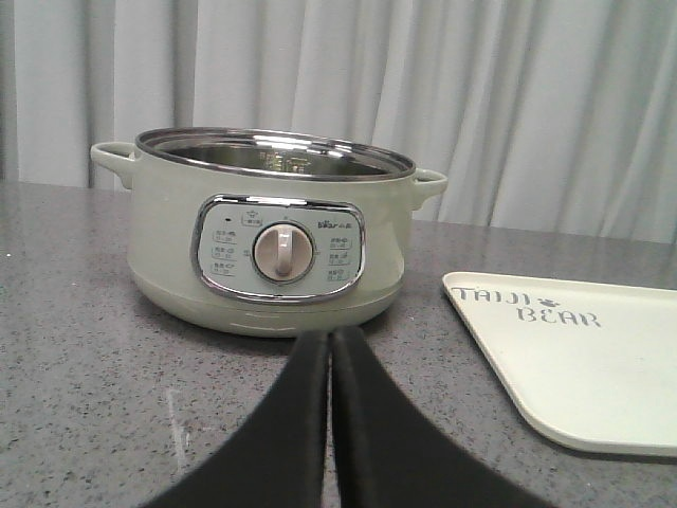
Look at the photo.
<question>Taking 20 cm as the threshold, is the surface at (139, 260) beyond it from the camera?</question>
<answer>yes</answer>
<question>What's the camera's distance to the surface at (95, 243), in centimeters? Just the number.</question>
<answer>56.5</answer>
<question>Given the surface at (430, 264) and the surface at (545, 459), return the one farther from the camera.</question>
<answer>surface at (430, 264)</answer>
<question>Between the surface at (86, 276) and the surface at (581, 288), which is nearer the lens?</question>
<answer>surface at (86, 276)</answer>
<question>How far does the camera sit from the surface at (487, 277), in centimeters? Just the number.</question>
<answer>56.3</answer>
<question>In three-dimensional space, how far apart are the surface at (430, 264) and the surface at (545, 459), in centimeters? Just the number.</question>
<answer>32.7</answer>
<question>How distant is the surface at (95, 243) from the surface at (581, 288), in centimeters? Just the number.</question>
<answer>52.5</answer>
